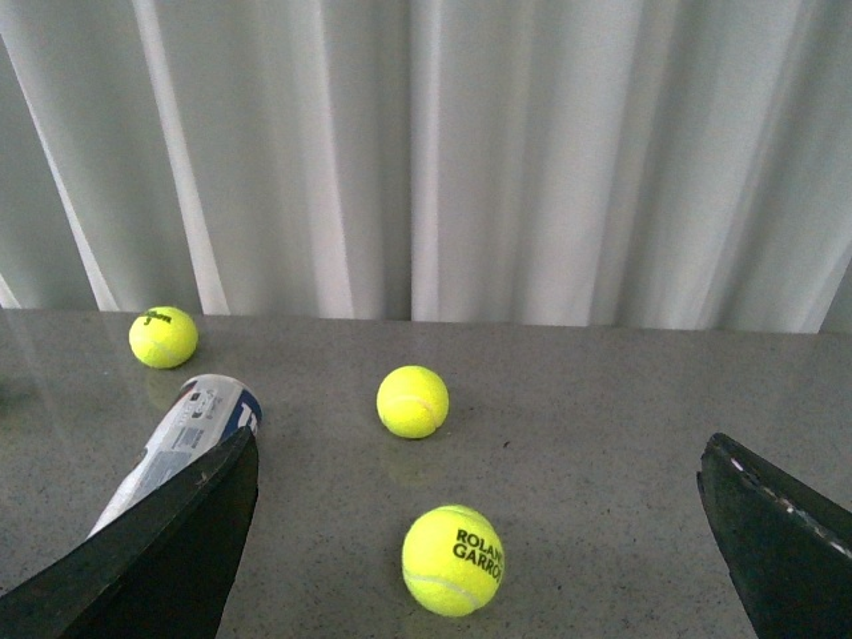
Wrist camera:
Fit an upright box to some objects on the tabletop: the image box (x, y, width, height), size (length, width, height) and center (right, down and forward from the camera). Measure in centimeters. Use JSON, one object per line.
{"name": "yellow tennis ball", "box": [402, 505, 103, 111], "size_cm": [5.6, 5.5, 7.1], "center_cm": [1.7, 16.7, 34.0]}

